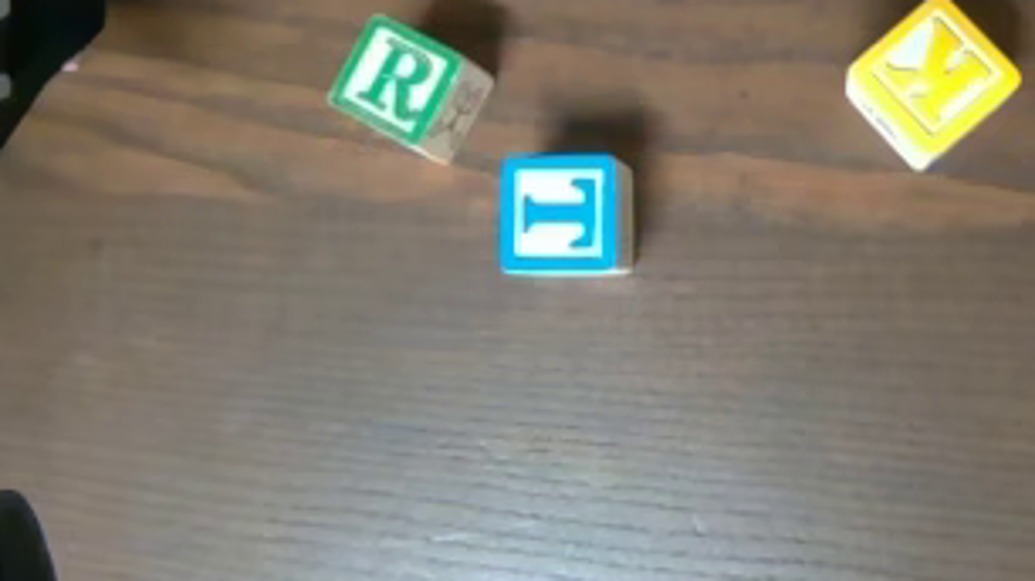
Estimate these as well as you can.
[request] For a two-finger grasp, how wide is the blue-topped cube at <563, 194>?
[reply] 1.4 inches
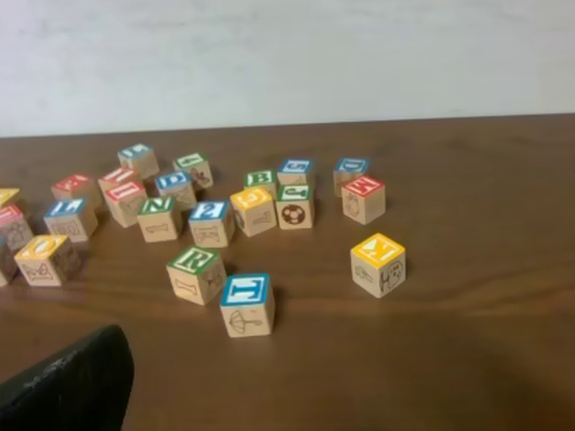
[request] For a two-finger grasp, how wide is the cube at <378, 253>?
[reply] 1.8 inches
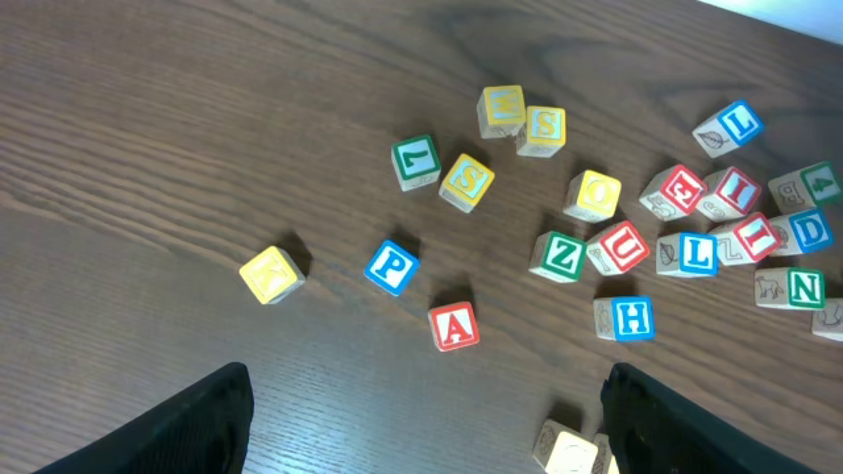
[request] For a two-finger grasp, how wide is the yellow cube at <270, 274>?
[reply] 1.3 inches
